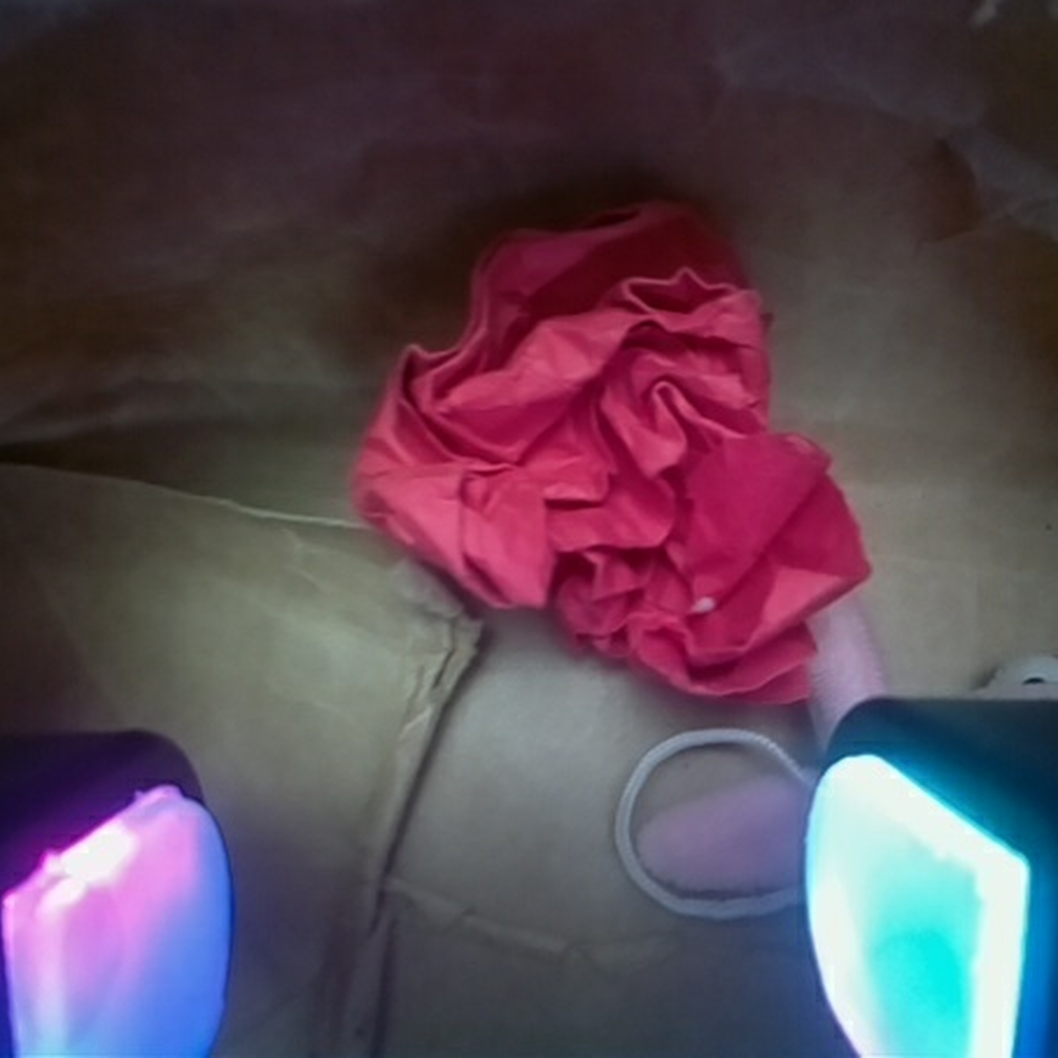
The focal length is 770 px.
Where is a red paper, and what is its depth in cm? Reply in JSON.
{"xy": [581, 462], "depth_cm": 9.8}
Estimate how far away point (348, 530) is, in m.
0.121
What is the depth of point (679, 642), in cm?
9.0
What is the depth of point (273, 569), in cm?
12.2
